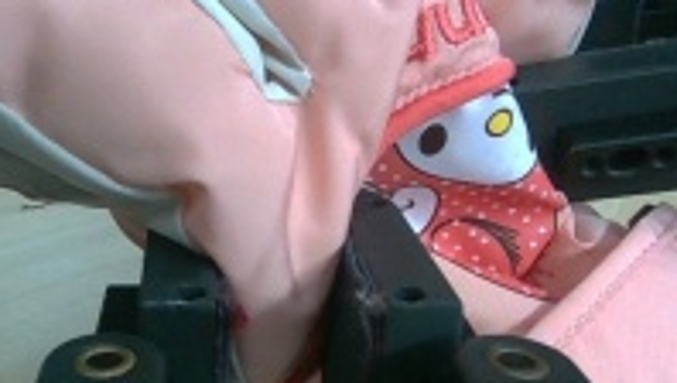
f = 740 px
So how far away from us is the surface at (398, 261) in this picture? Round it.
Answer:
around 9 centimetres
So how far away from us is the surface at (582, 87) in this picture? Round it.
Answer:
around 10 centimetres
So how far away from us is the surface at (370, 223) in this picture? Round it.
Answer:
around 9 centimetres
So how far away from us is the surface at (182, 223) in this picture? Round it.
Answer:
around 8 centimetres
